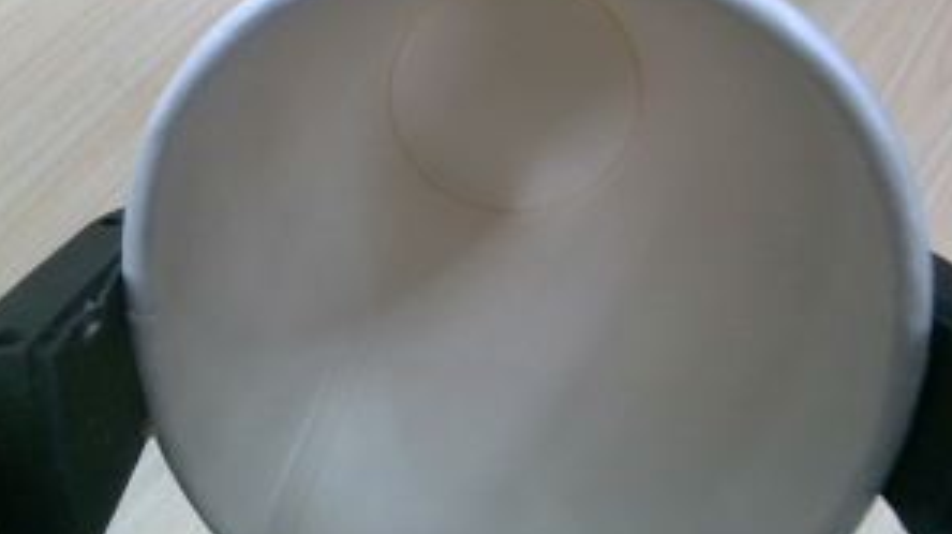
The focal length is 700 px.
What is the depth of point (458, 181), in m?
0.15
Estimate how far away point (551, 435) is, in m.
0.10
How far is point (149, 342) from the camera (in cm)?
7.7
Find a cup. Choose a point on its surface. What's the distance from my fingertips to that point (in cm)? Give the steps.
Where the fingertips would meet: pixel (465, 233), depth: about 11.4 cm
Cup: pixel (529, 284), depth: about 12.7 cm
Forward = object depth - fingertip depth = 12.7 - 11.4 = 1.3 cm
Right of the fingertips: about 1.3 cm
Down from the fingertips: about 1.0 cm
Straight-line distance = sqrt(forward^2 + right^2 + down^2) = sqrt(1.3^2 + 1.3^2 + 1.0^2) = 2.1 cm
